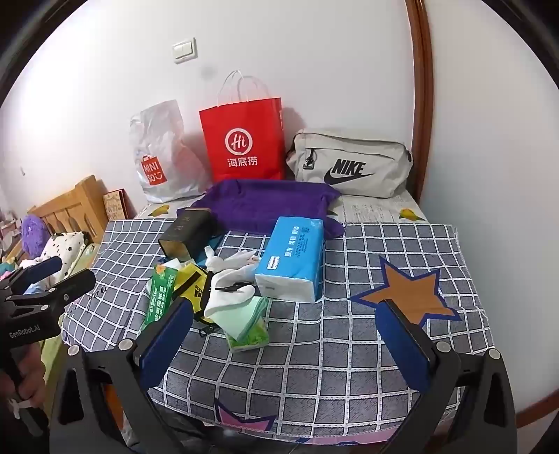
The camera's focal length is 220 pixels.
[INFO] farther one between the point at [333, 94] and the point at [316, 250]: the point at [333, 94]
[INFO] further back: the point at [283, 308] or the point at [364, 368]: the point at [283, 308]
[INFO] the point at [287, 334]/the point at [214, 153] closer to camera: the point at [287, 334]
[INFO] Euclidean the point at [214, 153]–the point at [333, 94]: 17.0 inches
[INFO] Euclidean distance the point at [283, 308] to the point at [285, 392]: 5.2 inches
[INFO] viewer distance to the point at [285, 392]: 8.4 inches
[INFO] 3D dist the point at [316, 250] to the point at [287, 334]: 5.4 inches
